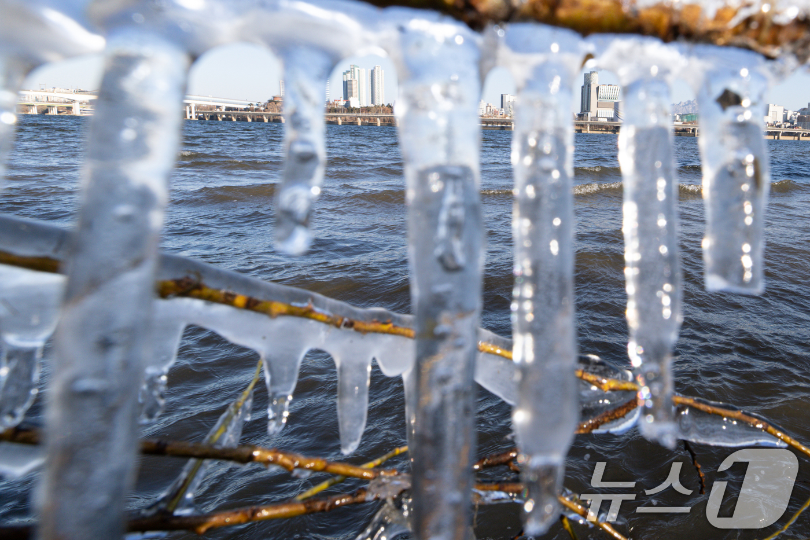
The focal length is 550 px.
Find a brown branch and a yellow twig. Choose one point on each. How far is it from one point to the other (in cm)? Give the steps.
Brown branch: pixel (271, 305), depth: about 28.3 cm
Yellow twig: pixel (212, 441), depth: about 30.3 cm
Difference in the image plane: about 8.5 cm
Depth difference = 30.3 - 28.3 = 2.0 cm
Distance = sqrt(difference in the image plane^2 + depth difference^2) = sqrt(8.5^2 + 2.0^2) = 8.7 cm
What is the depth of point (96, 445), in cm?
15.7
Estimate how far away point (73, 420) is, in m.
0.154
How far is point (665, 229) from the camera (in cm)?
20.9
